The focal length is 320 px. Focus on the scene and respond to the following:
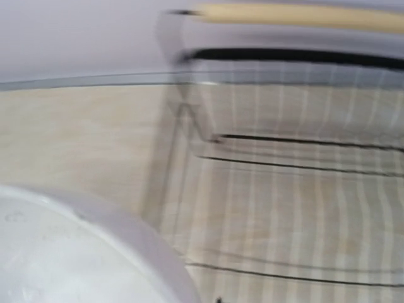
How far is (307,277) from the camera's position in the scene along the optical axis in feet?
1.130

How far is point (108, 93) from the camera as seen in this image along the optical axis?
1.690 ft

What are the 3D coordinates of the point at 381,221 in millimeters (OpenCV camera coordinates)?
(223, 85, 358)

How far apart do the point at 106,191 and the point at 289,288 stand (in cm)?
26.7

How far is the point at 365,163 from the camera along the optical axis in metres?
0.395

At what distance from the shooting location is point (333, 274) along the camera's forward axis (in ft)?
1.120

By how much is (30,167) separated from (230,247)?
330 mm

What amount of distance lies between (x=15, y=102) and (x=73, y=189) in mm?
240

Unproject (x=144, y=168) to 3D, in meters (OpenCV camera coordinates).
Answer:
(-0.075, 0.023, 0.441)

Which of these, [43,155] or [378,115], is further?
[43,155]

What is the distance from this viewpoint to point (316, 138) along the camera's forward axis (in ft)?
1.387

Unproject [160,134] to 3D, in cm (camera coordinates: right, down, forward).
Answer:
(-5.5, -2.4, 46.2)

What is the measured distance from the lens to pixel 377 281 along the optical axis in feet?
1.075

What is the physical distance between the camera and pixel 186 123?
18.31 inches

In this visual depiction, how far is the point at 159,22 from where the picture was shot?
1.429 ft

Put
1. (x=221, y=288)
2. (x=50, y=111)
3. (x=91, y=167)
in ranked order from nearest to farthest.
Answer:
(x=221, y=288), (x=91, y=167), (x=50, y=111)

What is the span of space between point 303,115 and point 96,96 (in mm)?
329

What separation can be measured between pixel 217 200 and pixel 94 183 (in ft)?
0.577

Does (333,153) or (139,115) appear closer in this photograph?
(333,153)

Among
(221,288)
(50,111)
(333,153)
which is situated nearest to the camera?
(221,288)

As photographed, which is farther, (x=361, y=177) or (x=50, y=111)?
(x=50, y=111)

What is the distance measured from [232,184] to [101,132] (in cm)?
21.7

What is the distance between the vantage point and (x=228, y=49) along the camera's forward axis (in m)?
0.308
